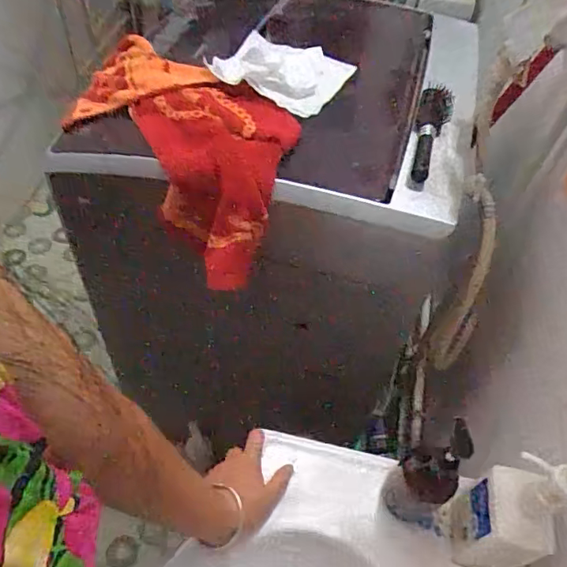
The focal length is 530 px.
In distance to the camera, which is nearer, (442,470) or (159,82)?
(442,470)

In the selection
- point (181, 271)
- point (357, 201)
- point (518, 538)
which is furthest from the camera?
point (181, 271)

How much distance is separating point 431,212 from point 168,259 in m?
0.354

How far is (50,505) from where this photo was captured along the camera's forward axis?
0.281 metres

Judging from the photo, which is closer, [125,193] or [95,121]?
[125,193]

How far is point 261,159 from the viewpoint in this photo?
0.664 m

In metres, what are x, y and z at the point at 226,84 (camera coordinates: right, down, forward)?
(-0.082, -0.283, 0.750)

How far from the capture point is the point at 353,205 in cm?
65.4

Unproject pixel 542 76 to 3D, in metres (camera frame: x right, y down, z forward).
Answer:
(0.418, -0.334, 0.850)

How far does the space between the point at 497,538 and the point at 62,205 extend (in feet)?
2.191

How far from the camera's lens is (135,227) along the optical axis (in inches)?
27.82

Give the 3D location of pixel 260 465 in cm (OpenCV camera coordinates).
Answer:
(-2.8, 22.6, 65.2)

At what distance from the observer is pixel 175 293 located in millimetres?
752

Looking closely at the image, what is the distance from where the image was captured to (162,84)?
2.503 ft

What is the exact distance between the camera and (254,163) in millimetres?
670

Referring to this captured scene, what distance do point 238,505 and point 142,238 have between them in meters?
0.362

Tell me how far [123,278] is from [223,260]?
0.502 ft

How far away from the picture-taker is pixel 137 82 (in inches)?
30.33

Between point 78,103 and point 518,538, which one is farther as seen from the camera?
point 78,103

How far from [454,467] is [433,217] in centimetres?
29.1

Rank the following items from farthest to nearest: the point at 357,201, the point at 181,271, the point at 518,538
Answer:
the point at 181,271, the point at 357,201, the point at 518,538

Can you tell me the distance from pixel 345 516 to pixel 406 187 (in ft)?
1.348

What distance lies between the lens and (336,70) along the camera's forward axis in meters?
0.815
